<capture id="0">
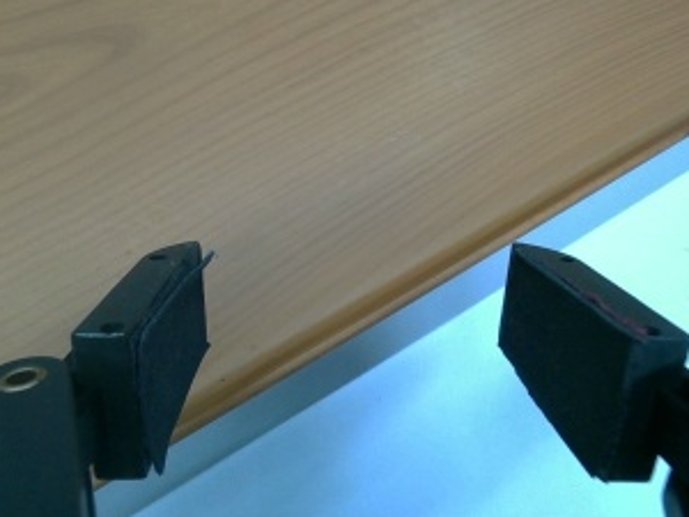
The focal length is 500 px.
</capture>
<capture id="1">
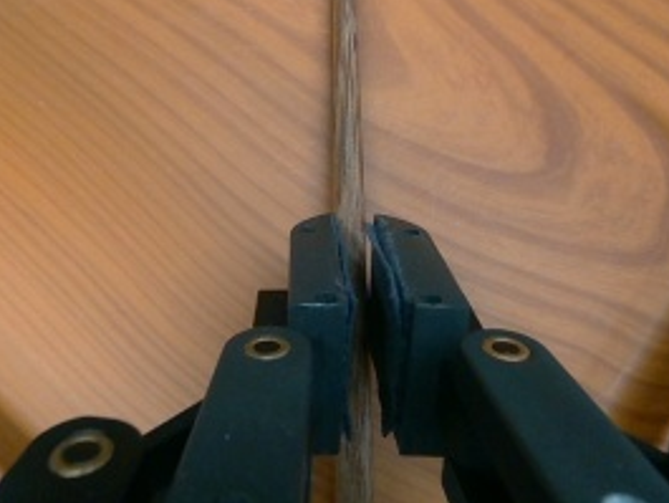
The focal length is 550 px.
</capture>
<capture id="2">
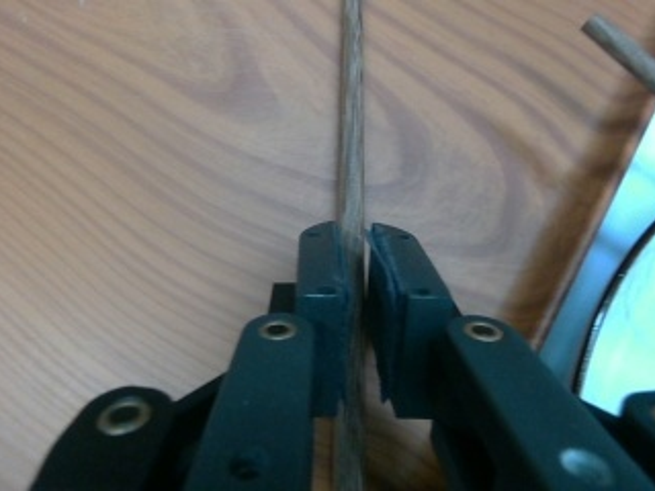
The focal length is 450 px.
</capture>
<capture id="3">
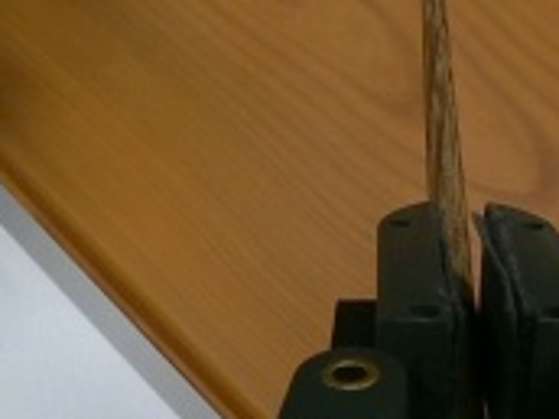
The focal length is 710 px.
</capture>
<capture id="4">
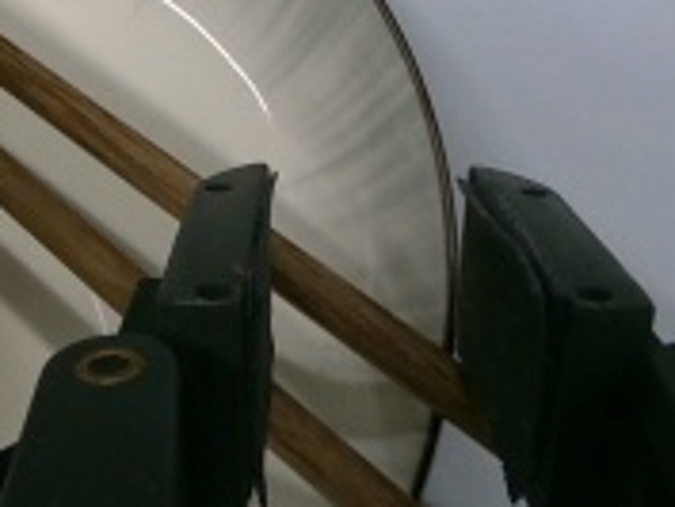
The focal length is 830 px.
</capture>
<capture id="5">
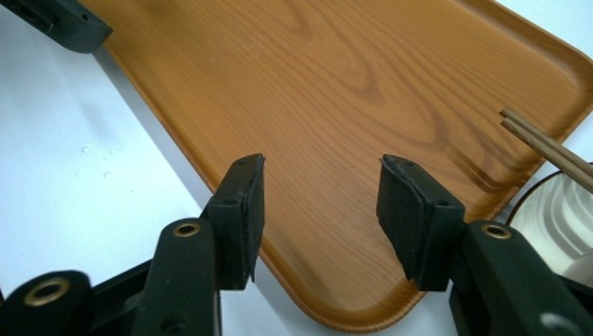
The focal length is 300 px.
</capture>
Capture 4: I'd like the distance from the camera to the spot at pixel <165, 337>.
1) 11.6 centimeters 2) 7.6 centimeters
2)
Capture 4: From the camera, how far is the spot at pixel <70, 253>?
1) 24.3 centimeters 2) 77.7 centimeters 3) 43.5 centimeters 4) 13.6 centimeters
4)
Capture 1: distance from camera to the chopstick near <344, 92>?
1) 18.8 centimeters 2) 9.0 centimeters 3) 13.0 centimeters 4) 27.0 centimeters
3)
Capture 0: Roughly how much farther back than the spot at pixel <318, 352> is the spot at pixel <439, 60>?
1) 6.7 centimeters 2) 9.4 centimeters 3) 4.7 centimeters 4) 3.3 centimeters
3)
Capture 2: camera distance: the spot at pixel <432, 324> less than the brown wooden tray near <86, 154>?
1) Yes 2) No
1)
